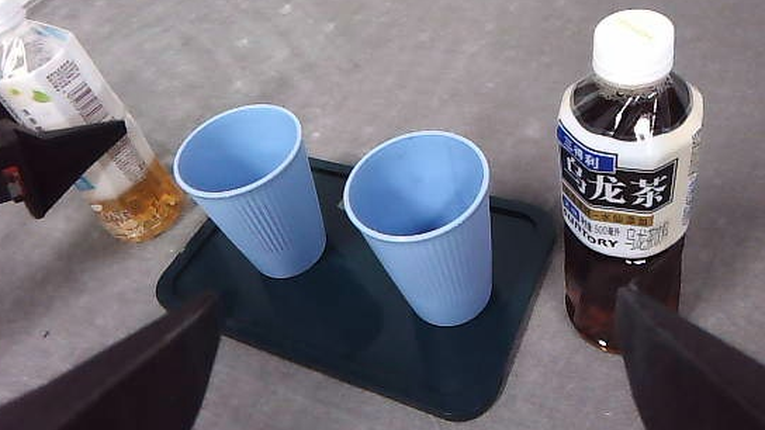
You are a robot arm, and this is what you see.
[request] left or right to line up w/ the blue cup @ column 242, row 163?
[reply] left
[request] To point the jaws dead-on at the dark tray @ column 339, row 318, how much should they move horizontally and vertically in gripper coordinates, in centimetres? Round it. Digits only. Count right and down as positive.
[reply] (-5, 18)
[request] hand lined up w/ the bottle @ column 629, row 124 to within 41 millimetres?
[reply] no
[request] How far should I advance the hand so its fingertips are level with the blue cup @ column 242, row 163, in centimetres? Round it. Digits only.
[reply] 31
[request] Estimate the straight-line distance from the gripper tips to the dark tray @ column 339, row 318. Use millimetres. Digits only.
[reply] 315
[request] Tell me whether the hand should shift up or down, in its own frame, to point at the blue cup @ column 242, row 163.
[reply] down
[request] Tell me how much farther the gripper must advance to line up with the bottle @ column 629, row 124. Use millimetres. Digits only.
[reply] 142
